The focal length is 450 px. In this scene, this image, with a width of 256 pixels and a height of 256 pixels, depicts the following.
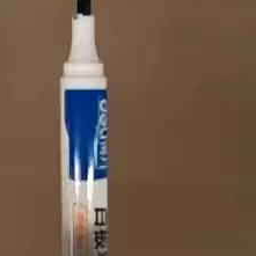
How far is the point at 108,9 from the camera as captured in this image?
265 mm

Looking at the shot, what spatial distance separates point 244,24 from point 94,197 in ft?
0.578

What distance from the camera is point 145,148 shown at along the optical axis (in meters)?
0.299

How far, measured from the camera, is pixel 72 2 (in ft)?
0.865

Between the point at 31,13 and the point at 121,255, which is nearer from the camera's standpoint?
the point at 31,13

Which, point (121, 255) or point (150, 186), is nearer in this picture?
point (150, 186)

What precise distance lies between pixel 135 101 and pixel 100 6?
0.204 ft

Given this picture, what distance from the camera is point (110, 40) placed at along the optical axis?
0.272 m

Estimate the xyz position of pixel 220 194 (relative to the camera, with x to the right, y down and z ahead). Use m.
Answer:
(0.064, 0.046, 0.313)

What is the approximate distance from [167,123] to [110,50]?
0.060m

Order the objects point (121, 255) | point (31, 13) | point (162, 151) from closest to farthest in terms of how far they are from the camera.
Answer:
point (31, 13) → point (162, 151) → point (121, 255)

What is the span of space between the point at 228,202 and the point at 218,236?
1.17 inches

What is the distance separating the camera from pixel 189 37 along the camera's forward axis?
0.892ft

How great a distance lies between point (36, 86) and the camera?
11.11 inches

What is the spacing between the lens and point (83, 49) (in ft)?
0.436

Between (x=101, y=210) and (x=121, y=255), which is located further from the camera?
(x=121, y=255)

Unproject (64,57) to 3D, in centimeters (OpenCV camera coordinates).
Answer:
(-3.9, -4.3, 27.6)

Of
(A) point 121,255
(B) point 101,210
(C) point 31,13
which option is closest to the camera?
(B) point 101,210

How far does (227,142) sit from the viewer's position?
0.298 m

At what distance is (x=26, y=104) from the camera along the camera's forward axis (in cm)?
28.7

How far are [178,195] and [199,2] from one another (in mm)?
129

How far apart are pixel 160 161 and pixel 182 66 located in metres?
0.066

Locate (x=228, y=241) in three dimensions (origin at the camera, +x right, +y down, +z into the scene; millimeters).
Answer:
(73, 83, 327)
